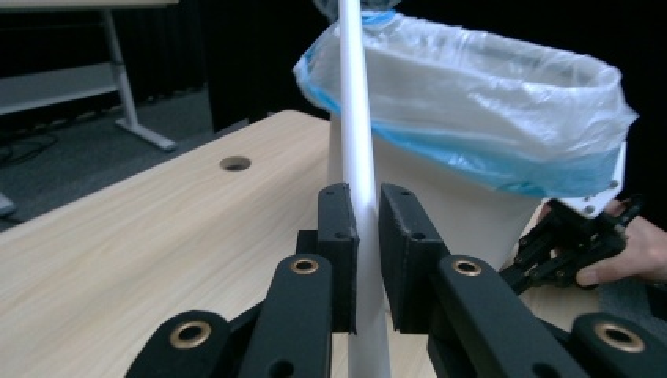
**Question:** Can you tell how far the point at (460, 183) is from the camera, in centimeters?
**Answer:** 23.5cm, roughly.

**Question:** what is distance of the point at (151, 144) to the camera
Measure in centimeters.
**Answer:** It's 179.3cm away.

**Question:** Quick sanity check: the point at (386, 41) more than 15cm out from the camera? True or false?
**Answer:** True

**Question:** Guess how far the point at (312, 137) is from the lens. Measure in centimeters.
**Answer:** Close to 64.7cm.

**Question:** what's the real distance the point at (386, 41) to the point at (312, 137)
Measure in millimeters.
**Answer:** It comes to 338mm.

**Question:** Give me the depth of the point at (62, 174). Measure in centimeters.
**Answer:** About 150.3cm from the camera.

